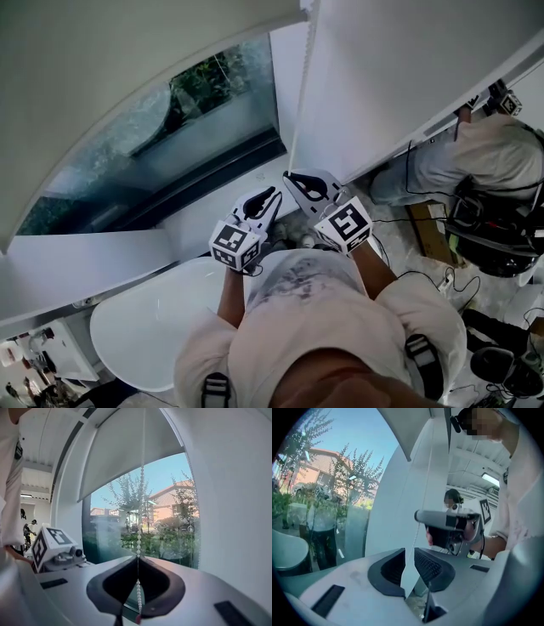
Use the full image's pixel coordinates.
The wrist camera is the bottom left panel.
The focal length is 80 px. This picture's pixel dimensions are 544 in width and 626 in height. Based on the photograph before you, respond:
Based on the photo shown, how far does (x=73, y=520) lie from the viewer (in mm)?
548

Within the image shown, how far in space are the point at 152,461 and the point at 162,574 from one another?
0.30 m

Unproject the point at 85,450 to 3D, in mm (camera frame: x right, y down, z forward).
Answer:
(-530, -674, 612)

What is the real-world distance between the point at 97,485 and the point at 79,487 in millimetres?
312

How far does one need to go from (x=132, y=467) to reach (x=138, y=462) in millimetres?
28

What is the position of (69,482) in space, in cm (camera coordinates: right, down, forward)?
(-54.6, -27.8, 52.3)

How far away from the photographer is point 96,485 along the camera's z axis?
43.2cm

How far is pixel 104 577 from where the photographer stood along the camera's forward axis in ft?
0.19

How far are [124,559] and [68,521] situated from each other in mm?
651

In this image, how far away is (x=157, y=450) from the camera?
0.23 meters

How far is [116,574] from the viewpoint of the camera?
0.07m

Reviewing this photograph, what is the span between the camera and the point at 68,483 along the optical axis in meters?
0.52

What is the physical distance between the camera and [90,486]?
1.580 ft

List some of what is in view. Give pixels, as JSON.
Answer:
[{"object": "bead chain", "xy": [140, 511]}, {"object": "roller blind", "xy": [129, 446]}]

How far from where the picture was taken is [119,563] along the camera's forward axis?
0.277ft

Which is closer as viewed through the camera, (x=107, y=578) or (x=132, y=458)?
(x=107, y=578)
